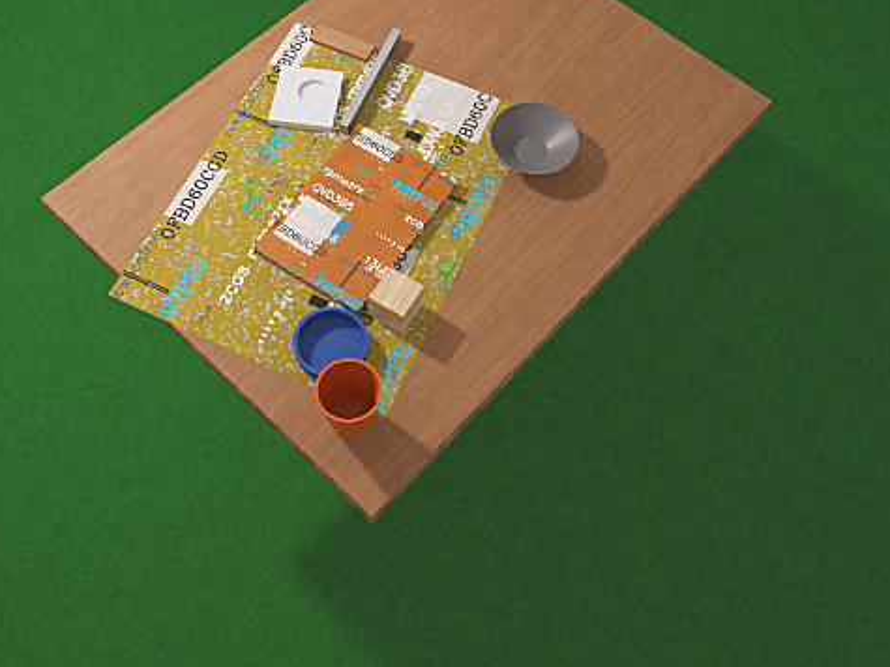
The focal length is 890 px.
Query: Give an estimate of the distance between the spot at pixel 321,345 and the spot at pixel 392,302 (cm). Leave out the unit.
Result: 10.1
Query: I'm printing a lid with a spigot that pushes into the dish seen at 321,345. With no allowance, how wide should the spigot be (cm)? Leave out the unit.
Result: 7.9
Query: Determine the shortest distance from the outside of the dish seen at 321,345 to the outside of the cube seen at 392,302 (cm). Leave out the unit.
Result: 1.7
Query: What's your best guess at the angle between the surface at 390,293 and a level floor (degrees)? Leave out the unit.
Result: 0
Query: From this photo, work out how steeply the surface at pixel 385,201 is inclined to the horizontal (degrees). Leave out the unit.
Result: 0
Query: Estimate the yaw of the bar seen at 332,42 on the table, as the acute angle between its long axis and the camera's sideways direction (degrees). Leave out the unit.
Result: 24
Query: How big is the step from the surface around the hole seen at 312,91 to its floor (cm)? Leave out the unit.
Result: 0.6
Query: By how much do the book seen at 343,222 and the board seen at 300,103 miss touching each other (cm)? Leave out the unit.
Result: 2.7
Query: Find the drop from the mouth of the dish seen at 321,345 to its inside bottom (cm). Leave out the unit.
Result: 1.8
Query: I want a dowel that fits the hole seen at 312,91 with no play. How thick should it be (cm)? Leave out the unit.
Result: 4.1
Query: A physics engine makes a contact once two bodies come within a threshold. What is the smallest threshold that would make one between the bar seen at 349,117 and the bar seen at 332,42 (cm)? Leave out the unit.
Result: 1.5
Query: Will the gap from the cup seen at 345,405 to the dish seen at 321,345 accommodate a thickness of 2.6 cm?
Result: no
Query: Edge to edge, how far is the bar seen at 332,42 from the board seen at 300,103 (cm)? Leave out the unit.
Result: 3.6
